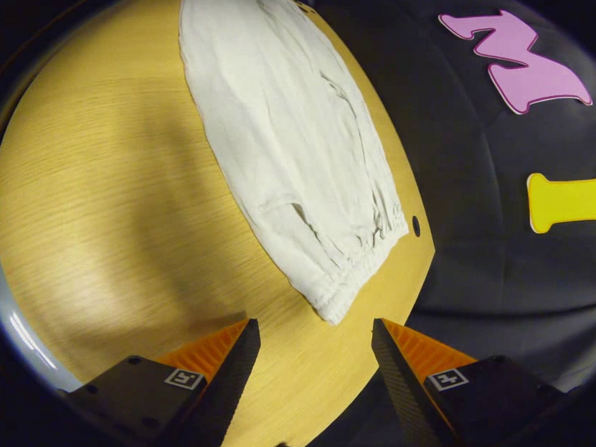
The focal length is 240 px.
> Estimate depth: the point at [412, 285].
451 millimetres.
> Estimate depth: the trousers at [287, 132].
229 millimetres.
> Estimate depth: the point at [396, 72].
493 millimetres.
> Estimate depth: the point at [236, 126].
181 millimetres.
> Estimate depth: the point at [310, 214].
228 millimetres.
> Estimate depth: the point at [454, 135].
494 millimetres.
